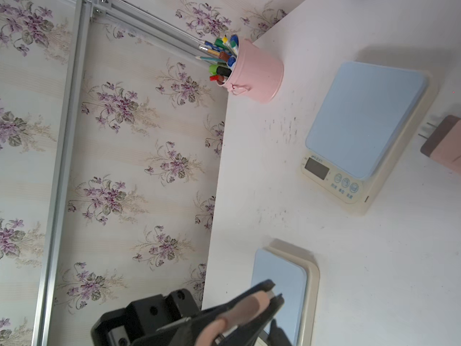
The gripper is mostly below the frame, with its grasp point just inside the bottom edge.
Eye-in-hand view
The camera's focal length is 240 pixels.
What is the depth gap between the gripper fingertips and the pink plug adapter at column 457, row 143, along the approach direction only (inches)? About 7.0 in, forward only.
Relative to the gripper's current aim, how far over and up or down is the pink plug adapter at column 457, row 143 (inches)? Translate 8.8 in to the right and 1.1 in up.
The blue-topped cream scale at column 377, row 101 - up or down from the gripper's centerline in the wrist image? Move up in the image.
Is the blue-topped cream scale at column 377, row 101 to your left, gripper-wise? no
